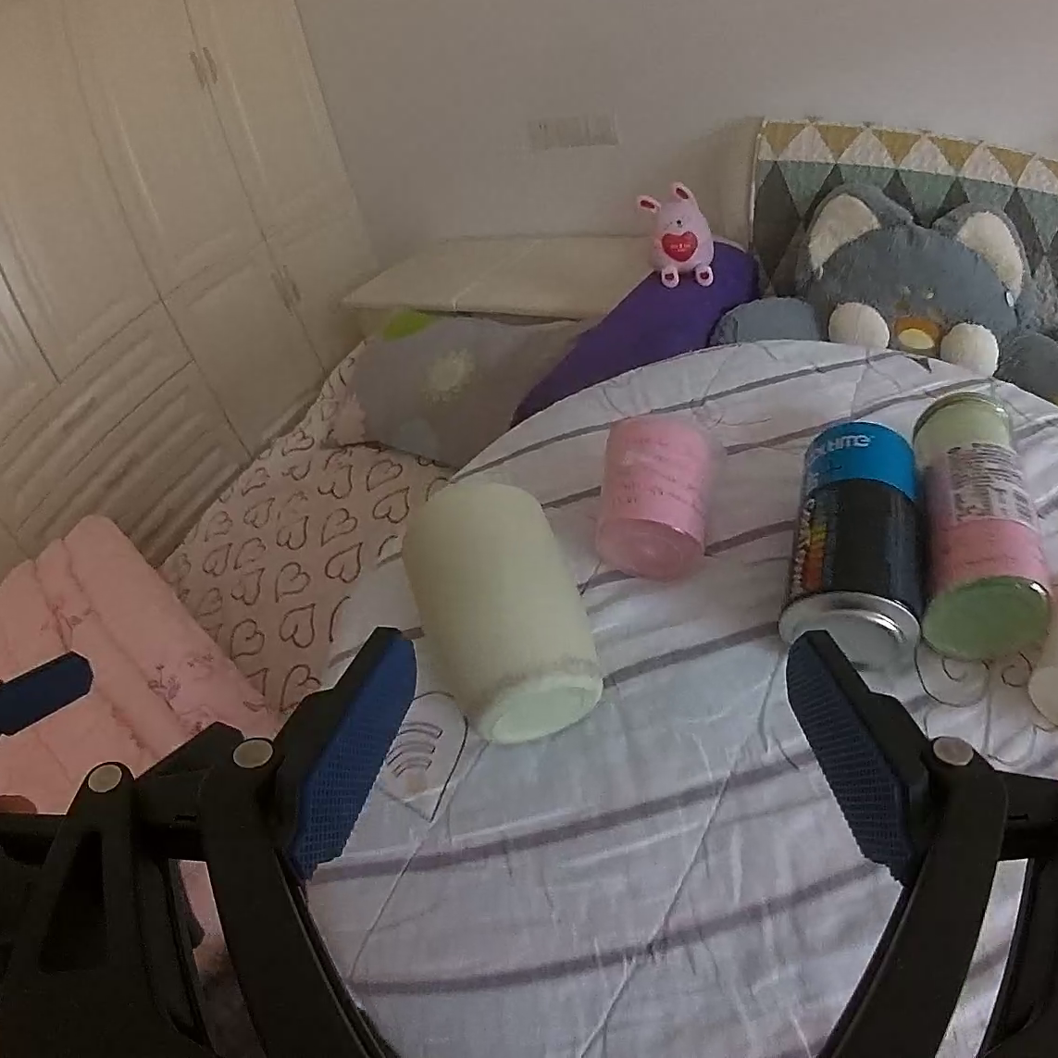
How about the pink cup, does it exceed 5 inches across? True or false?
False.

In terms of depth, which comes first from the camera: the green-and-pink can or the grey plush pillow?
green-and-pink can

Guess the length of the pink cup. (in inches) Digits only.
3.3

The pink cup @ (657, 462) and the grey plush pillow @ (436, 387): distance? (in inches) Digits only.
34.8

